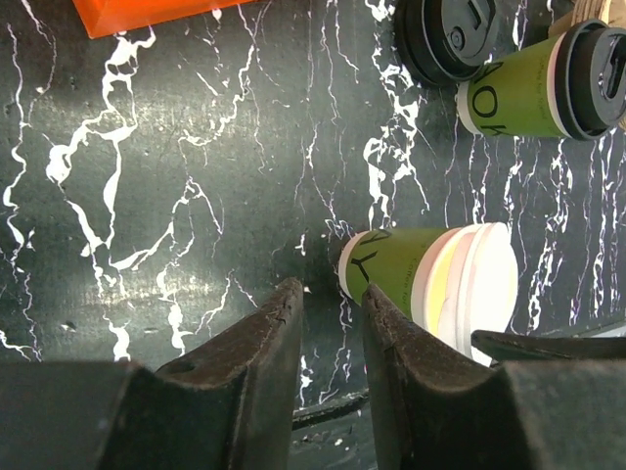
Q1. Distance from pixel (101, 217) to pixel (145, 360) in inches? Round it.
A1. Roughly 4 in.

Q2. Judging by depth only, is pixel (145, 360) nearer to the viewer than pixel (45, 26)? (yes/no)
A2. No.

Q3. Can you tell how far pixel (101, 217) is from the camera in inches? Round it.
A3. Roughly 10 in.

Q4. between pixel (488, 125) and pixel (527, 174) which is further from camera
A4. Pixel (527, 174).

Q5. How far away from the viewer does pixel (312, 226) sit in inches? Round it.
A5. Roughly 13 in.

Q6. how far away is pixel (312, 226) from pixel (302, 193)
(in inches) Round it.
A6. Roughly 1 in.

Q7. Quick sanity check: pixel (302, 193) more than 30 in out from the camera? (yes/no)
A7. No.

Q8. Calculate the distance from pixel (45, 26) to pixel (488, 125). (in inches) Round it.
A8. Roughly 13 in.

